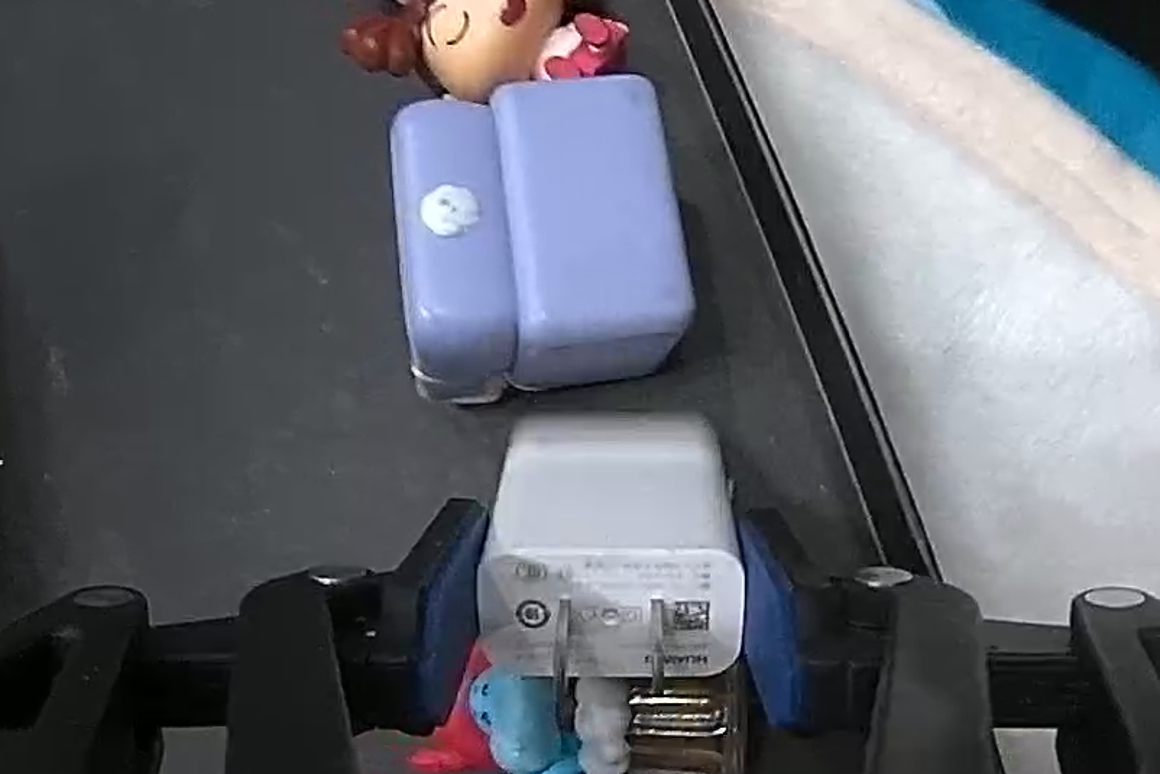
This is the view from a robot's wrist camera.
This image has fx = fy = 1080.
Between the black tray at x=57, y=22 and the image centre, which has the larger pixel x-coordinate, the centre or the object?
the centre

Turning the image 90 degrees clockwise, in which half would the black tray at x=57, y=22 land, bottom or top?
top

